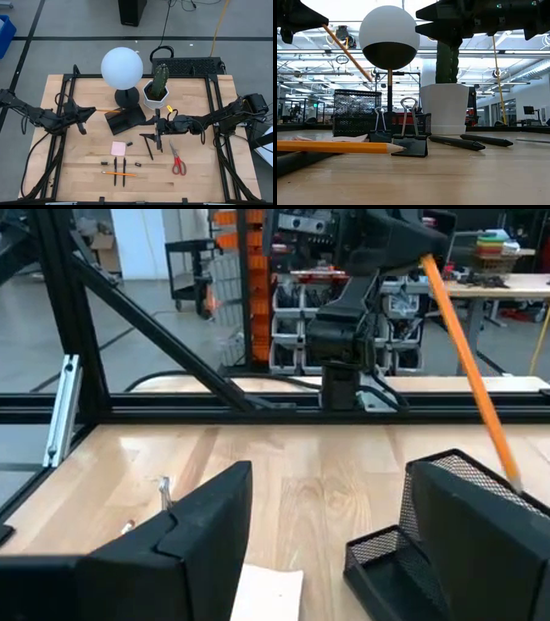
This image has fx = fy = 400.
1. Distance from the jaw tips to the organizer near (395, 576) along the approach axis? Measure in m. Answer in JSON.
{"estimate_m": 0.159}
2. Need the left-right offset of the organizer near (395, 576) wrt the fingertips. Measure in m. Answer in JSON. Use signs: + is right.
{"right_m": 0.074}
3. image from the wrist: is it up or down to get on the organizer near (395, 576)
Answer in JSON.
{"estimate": "down"}
